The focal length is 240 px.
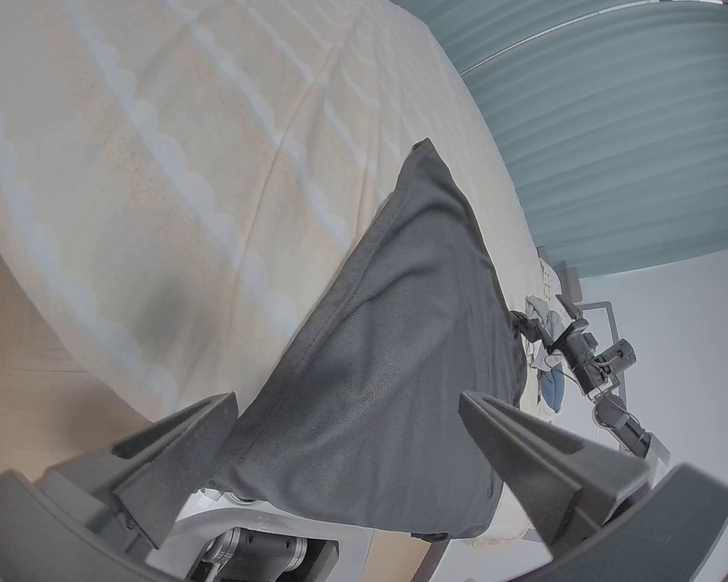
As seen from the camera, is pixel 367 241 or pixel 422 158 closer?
pixel 367 241

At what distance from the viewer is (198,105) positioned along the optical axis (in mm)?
102

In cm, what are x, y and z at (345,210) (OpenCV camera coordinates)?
(-1.4, -6.2, 18.2)

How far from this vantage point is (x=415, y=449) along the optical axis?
20.6 cm

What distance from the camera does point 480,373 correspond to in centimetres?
33.4

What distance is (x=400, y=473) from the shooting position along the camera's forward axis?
7.43 inches

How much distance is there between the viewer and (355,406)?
15.8 cm

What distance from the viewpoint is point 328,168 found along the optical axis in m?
0.174

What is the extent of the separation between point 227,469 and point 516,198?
1.436 meters

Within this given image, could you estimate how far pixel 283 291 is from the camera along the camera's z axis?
136 millimetres

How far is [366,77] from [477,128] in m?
0.698

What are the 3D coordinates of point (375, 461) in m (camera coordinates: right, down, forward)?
(0.011, 0.133, 0.169)

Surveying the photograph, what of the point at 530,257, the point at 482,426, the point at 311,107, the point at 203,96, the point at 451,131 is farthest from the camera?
the point at 530,257

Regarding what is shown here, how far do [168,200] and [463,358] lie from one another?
325 mm

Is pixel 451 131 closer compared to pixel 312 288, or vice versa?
pixel 312 288

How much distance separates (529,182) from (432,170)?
151.5 centimetres

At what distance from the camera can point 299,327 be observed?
5.58 inches

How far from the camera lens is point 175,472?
0.159ft

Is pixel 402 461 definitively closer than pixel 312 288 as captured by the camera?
No

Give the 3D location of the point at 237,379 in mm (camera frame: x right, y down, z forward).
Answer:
(-64, 46, 112)

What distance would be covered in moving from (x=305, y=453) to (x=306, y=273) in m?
0.112

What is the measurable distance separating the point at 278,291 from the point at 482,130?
3.513ft

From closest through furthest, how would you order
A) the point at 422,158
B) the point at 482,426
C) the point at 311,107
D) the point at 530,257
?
1. the point at 482,426
2. the point at 311,107
3. the point at 422,158
4. the point at 530,257
